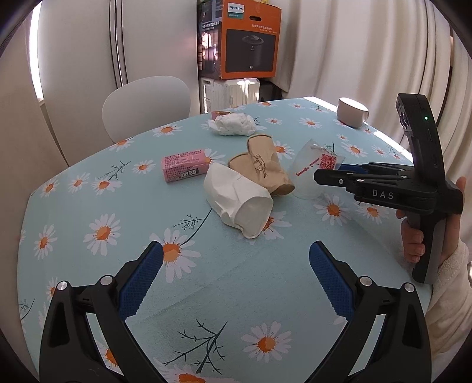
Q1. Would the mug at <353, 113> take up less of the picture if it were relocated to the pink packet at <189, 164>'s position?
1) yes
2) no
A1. 2

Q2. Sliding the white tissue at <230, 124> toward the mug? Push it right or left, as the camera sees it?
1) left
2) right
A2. 2

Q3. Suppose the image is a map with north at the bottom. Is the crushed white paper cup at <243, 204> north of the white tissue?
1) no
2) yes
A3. 2

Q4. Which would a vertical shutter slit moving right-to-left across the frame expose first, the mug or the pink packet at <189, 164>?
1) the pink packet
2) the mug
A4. 2

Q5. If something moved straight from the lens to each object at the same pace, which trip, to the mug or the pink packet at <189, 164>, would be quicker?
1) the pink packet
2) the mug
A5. 1

